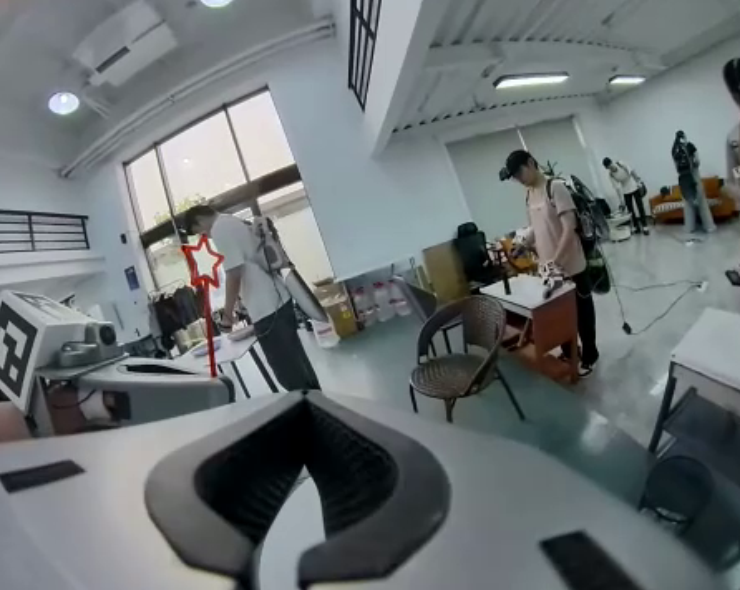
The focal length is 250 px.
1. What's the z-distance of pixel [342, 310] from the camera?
approx. 3.338 metres
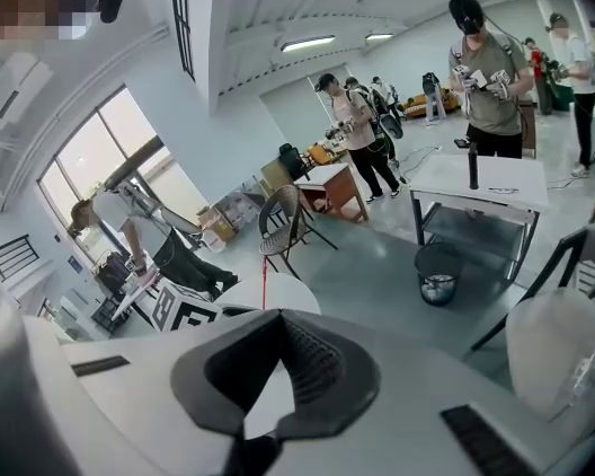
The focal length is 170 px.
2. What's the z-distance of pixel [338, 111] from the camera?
approx. 1.654 metres
